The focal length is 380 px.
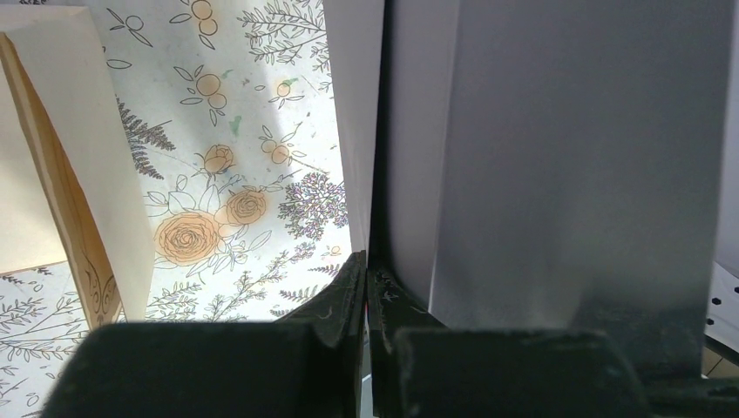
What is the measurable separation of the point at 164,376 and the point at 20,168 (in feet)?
0.71

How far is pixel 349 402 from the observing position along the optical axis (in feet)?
0.20

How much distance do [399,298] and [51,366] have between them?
0.26 m

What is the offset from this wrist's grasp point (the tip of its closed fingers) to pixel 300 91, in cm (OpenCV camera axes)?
(-4.2, -9.4, 8.4)

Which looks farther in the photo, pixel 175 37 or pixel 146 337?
pixel 175 37

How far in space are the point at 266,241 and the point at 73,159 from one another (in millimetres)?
171

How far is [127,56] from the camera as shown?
17.9 centimetres

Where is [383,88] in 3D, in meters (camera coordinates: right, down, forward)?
(0.002, -0.026, 0.079)

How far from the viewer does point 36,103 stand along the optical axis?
100 mm

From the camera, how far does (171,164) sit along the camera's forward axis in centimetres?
21.4

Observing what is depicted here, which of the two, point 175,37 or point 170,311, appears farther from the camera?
point 170,311

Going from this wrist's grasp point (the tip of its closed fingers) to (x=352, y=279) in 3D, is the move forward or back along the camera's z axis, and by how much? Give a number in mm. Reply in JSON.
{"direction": "back", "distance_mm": 39}

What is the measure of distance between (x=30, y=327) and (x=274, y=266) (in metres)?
0.15

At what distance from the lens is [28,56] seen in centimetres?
9.5

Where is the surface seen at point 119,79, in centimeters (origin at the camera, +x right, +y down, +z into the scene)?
(-12.4, -6.6, 18.3)

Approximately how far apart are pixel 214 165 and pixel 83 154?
11.1cm

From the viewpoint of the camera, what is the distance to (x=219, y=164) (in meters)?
0.23

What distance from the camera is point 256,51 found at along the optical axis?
8.22 inches

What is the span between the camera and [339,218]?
0.30 m

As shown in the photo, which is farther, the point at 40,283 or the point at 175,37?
the point at 40,283

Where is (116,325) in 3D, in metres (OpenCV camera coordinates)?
(-0.024, 0.010, 0.034)

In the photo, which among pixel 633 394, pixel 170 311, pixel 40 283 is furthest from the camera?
pixel 170 311

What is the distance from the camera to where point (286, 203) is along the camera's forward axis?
0.27 m

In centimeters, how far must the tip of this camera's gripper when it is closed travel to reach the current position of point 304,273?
17.3

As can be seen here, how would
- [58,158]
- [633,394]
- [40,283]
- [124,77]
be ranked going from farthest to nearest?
1. [40,283]
2. [124,77]
3. [58,158]
4. [633,394]

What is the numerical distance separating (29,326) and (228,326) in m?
0.27

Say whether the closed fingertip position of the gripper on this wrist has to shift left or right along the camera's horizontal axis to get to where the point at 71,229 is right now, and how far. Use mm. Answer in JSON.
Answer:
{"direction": "left", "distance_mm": 92}
